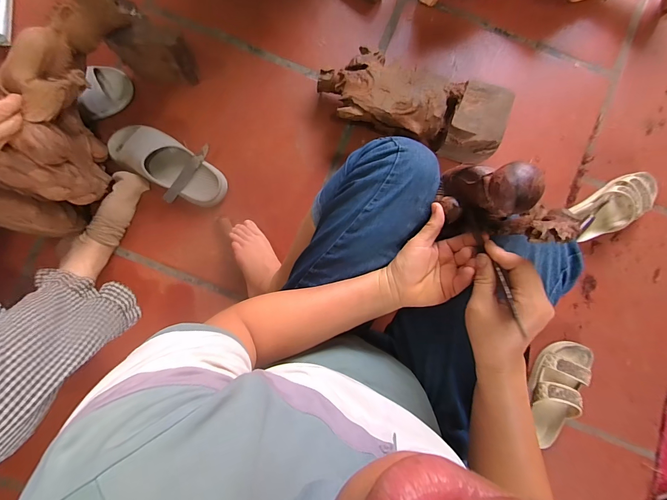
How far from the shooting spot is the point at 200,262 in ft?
2.253

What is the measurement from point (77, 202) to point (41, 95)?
0.170m

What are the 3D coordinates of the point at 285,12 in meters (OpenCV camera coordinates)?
(-0.105, -0.523, 0.713)

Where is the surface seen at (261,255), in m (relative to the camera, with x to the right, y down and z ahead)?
(-0.140, 0.010, 0.634)

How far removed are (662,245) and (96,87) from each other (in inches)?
47.39

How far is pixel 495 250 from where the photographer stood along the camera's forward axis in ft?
1.051

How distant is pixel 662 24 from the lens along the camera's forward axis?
2.331ft

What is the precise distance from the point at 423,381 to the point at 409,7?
78.0 centimetres

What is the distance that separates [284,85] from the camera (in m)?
0.704

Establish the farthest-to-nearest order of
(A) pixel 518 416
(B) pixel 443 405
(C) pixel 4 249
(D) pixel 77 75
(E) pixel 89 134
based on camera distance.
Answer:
(C) pixel 4 249 → (E) pixel 89 134 → (D) pixel 77 75 → (B) pixel 443 405 → (A) pixel 518 416

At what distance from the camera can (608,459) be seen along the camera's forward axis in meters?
0.661

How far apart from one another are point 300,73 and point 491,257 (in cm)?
59.5

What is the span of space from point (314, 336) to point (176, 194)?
0.451m

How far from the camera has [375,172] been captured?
1.325ft

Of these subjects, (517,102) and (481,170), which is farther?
(517,102)

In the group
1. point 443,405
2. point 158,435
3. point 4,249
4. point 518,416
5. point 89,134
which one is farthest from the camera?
point 4,249

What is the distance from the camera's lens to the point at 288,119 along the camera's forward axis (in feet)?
2.307

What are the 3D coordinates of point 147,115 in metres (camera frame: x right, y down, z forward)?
(-0.399, -0.288, 0.694)

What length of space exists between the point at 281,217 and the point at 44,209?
40.0 cm

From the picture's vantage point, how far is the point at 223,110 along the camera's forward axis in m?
0.695

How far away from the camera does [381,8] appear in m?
0.725

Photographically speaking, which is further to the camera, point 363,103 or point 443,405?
point 363,103

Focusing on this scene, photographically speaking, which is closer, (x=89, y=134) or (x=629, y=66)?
(x=89, y=134)
